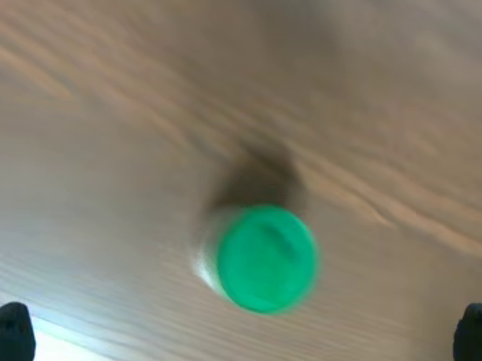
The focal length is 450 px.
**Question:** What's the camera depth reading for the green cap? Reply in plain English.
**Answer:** Approximately 281 mm.

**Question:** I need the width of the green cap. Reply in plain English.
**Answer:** Just about 66 mm.

